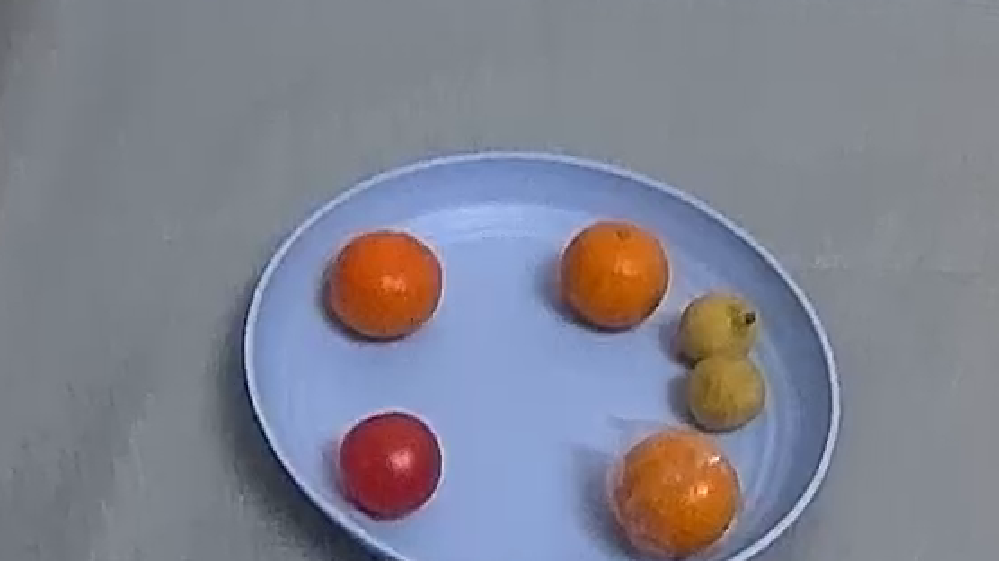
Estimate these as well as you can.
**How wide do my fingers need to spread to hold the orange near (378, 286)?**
~3.9 centimeters

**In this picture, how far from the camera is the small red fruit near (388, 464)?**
~40.5 centimeters

